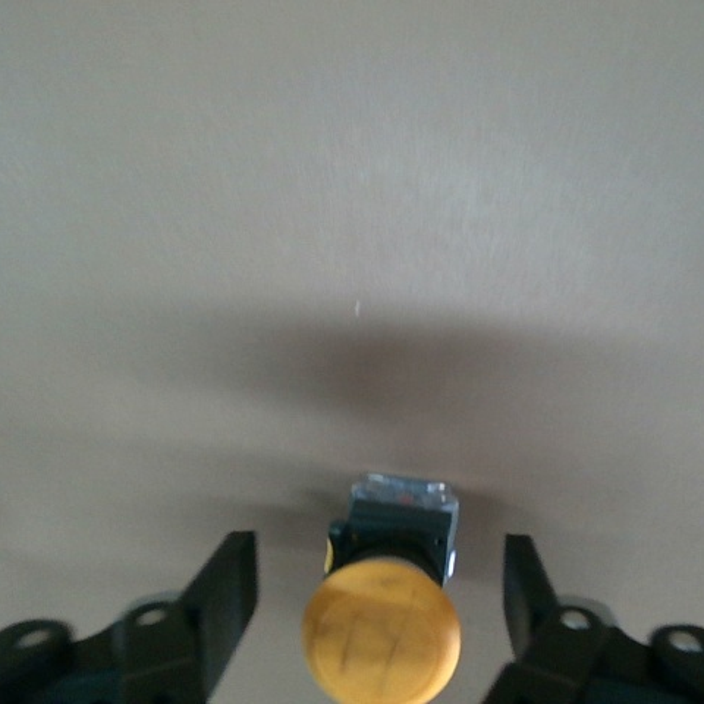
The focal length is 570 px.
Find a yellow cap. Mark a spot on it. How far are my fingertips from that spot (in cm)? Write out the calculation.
Where the fingertips would meet: at (384, 560), depth ≈ 16.4 cm
Yellow cap: at (380, 624), depth ≈ 13.2 cm
Forward = object depth - fingertip depth = 13.2 - 16.4 = -3.2 cm
Right of the fingertips ≈ 0.1 cm
Down from the fingertips ≈ 0.3 cm
Straight-line distance = √(forward² + right² + down²) = √((-3.2)² + 0.1² + 0.3²) = 3.2 cm
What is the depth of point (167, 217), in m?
0.200
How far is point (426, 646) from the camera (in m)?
0.132
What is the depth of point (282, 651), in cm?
21.9
